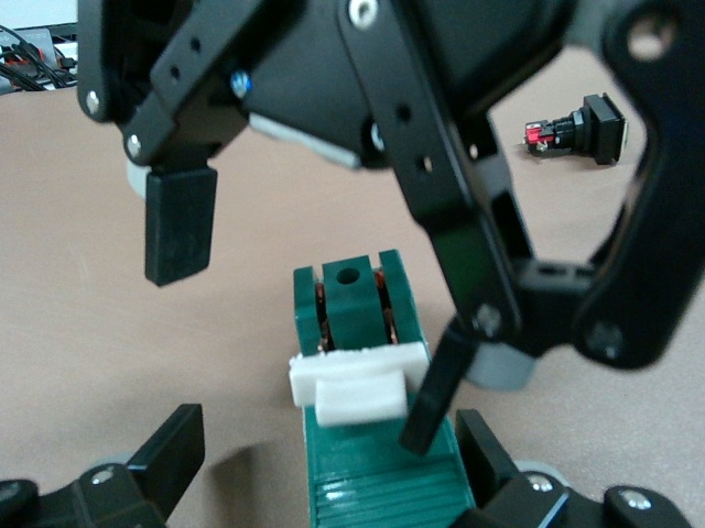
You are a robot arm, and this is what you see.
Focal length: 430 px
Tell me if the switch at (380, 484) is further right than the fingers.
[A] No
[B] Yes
B
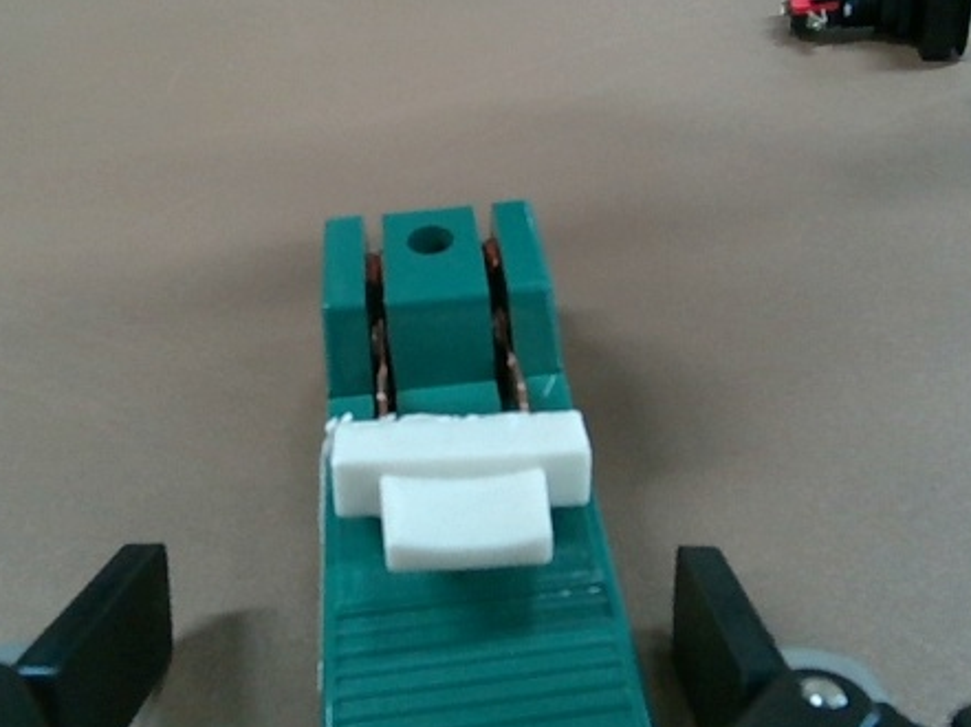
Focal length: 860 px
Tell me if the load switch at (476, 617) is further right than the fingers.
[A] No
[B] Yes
B
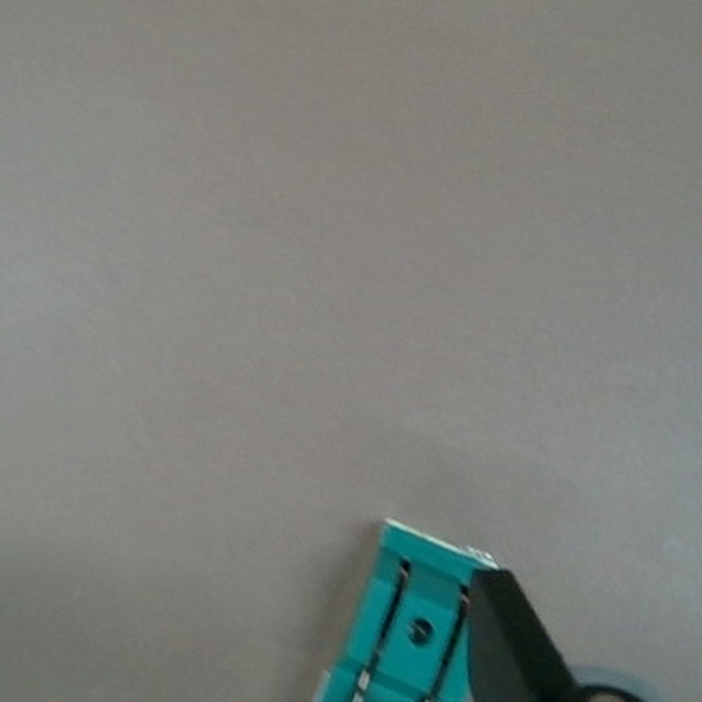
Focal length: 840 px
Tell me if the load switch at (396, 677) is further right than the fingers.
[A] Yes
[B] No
A
